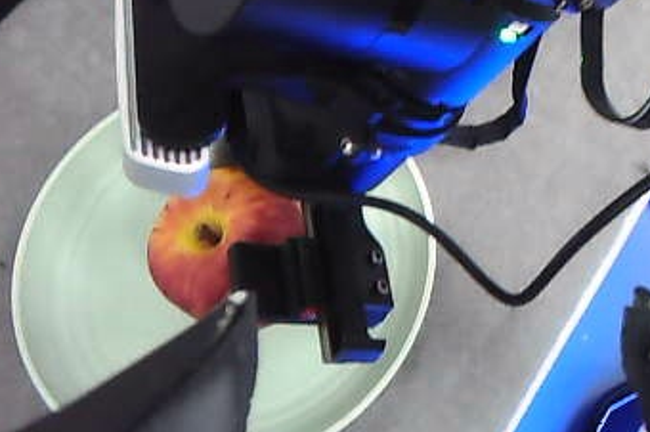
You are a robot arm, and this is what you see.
Input: Does aligning the hand with the apple at <192, 234> involve moving right? Write 1 for yes and 0 for no.
Output: 0
Input: Checking: how far is the apple at <192, 234> from my camera right now? Answer in centimetres. Round it.
Output: Roughly 31 cm from the viewpoint.
Input: Could you tell me how far to the left or right the plate at <90, 310> is from the fingers? Answer in centimetres. Round it.
Output: Maybe 17 cm to the left.
Input: From the fingertips, how far forward (along the gripper axis) is the plate at <90, 310>? Answer in centimetres. Round it.
Output: About 25 cm.
